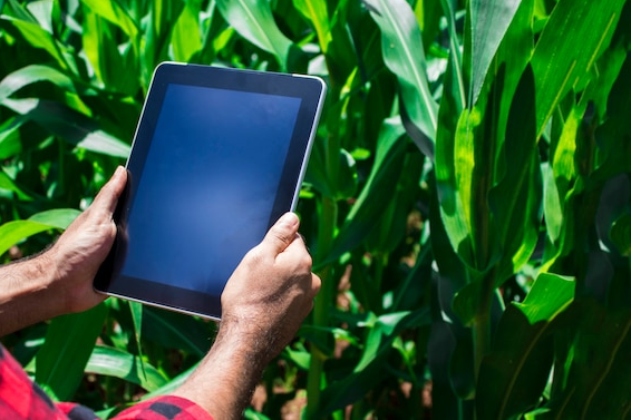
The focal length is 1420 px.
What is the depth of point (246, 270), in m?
1.213
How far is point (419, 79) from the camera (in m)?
1.548
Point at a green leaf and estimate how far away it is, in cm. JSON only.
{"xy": [371, 192], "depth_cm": 169.8}
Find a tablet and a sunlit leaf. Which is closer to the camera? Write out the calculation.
Tablet: pixel (207, 181), depth ≈ 128.9 cm
Sunlit leaf: pixel (13, 236), depth ≈ 160.4 cm
Comparison: 128.9 < 160.4
Closer: tablet
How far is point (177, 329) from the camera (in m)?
1.803
